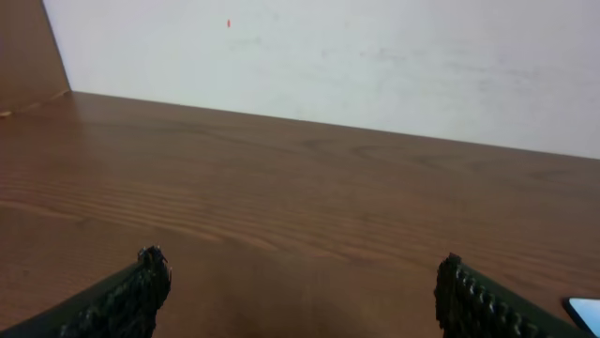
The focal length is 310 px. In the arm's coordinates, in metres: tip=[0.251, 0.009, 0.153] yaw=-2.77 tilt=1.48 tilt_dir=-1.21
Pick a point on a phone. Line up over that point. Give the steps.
Phone: pixel (582, 308)
Spot straight below the gripper: below the picture
Gap right in the picture ≈ 0.285 m
Gap up in the picture ≈ 0.115 m
Picture right, in the arm's axes = (cos(yaw), sin(yaw)) = (cos(-2.77), sin(-2.77)) = (-0.932, -0.363)
Picture up, in the arm's axes = (-sin(yaw), cos(yaw)) = (0.363, -0.932)
Move = gap right × picture right + gap up × picture up = 0.285 × (-0.932, -0.363) + 0.115 × (0.363, -0.932) = (-0.224, -0.211) m
Target = tip + move = (0.251, 0.009) + (-0.224, -0.211) = (0.027, -0.202) m
Distance to move = √((-0.224)² + (-0.211)²) = 0.308 m
Already lined up (within 0.02 m)? 0.308 ≥ 0.02, so no
